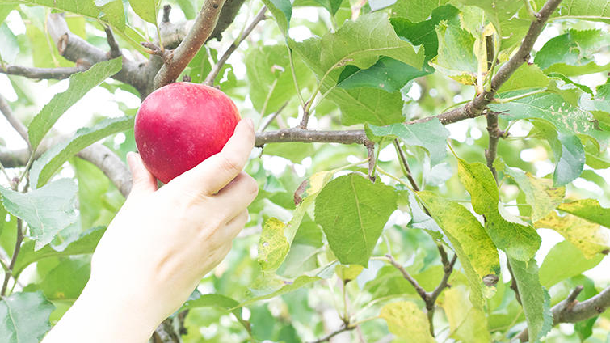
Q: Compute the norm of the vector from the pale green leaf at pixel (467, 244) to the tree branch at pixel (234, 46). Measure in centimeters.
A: 28.7
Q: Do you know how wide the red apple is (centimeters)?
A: 8.0
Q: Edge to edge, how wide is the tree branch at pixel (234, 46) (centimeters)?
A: 0.7
